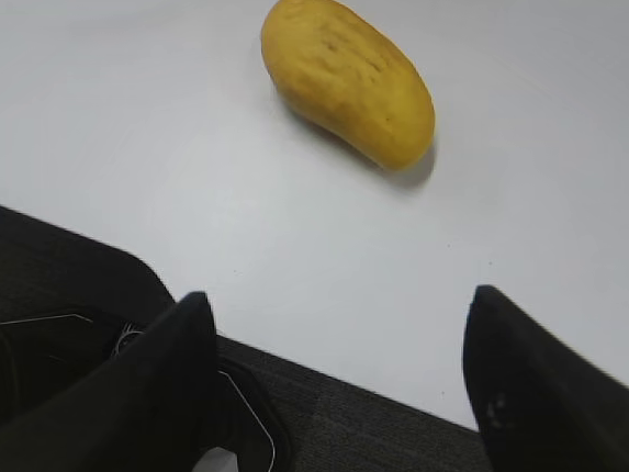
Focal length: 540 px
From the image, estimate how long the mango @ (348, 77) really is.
Roughly 4.4 in at its longest.
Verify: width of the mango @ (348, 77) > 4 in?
No
